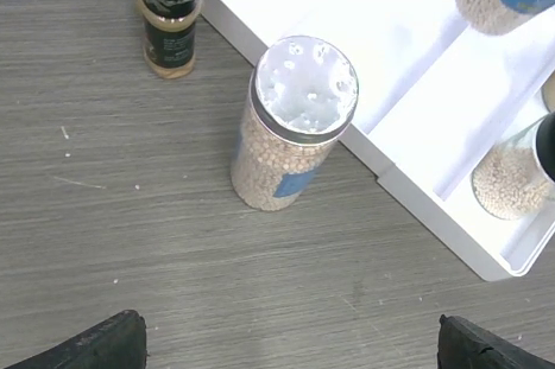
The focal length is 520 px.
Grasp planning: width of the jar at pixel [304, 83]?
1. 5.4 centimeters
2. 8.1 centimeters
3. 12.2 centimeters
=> 1
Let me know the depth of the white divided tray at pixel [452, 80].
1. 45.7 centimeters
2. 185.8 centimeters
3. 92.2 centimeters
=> 1
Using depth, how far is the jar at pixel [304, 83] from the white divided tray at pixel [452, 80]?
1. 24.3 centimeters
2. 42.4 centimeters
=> 1
